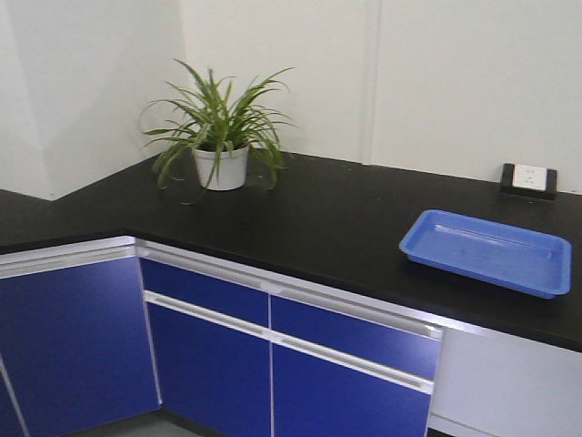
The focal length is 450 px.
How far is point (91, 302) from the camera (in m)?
1.212
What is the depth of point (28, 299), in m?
1.131
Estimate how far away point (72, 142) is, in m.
1.358
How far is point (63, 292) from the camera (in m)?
1.165
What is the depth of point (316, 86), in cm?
150.9
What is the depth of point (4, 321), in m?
1.118
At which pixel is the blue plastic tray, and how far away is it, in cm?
(537, 264), 95.0 cm
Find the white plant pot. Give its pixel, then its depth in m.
(228, 167), 1.495 m
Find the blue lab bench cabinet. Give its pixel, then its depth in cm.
(92, 332), 125.0 cm
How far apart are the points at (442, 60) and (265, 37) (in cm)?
58.1
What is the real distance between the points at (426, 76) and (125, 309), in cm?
112.6
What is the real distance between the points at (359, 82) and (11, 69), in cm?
98.1
